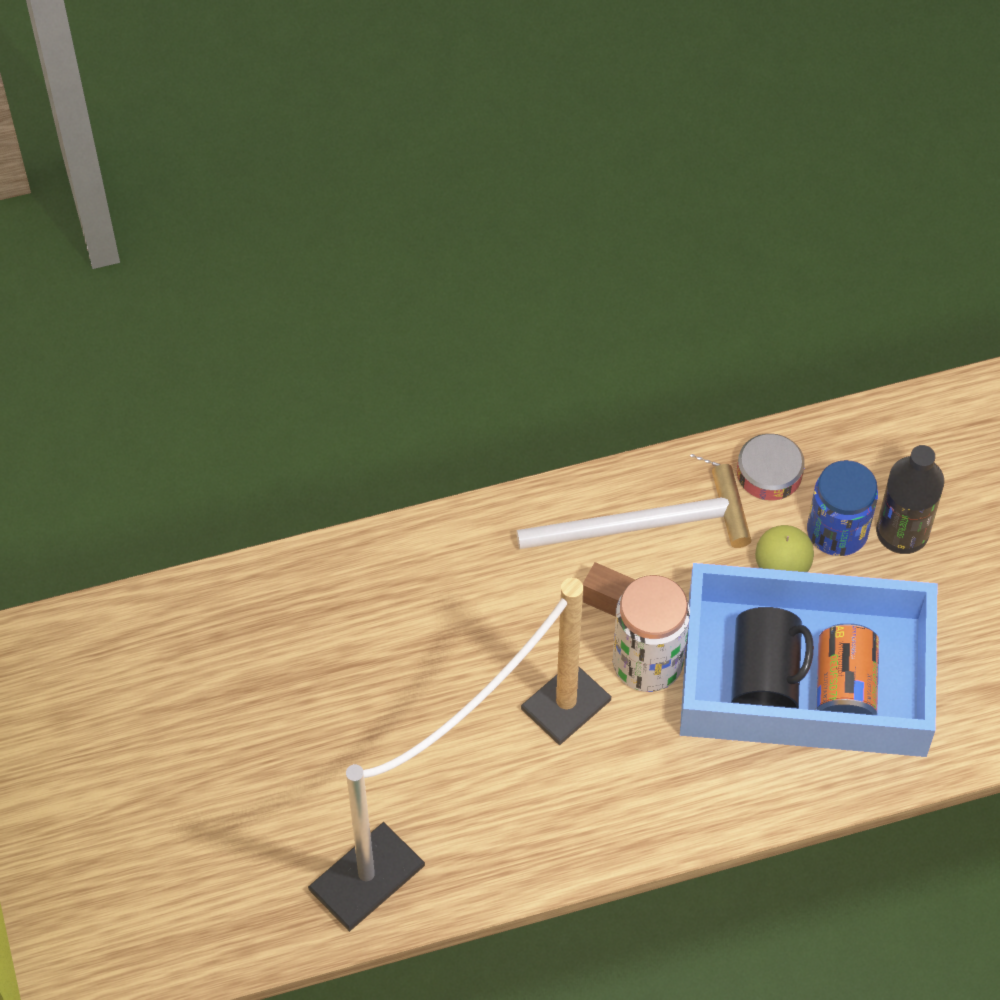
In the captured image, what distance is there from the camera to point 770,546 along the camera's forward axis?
3.22 metres

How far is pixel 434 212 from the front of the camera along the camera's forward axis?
15.025ft

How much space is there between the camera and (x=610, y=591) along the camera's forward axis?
126.31 inches

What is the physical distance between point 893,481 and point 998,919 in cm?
101.4

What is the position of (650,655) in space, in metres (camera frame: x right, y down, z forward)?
(0.180, 0.186, 3.097)

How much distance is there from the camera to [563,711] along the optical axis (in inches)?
124.33

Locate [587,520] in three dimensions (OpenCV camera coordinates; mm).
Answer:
(111, 26, 3284)

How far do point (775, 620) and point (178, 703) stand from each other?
0.74 m

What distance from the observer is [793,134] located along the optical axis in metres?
4.67

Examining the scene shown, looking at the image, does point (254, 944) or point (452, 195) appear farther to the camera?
point (452, 195)

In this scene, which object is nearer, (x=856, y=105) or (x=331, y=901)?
(x=331, y=901)

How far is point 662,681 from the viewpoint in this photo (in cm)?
316.3

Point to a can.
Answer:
[848,670]

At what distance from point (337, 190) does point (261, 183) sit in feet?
0.45

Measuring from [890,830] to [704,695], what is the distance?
91.3 centimetres

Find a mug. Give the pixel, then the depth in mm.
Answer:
(769, 657), 3117 mm

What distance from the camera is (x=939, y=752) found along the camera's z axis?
10.324 ft

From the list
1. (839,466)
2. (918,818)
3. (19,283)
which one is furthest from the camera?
(19,283)

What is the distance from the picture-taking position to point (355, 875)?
3050mm
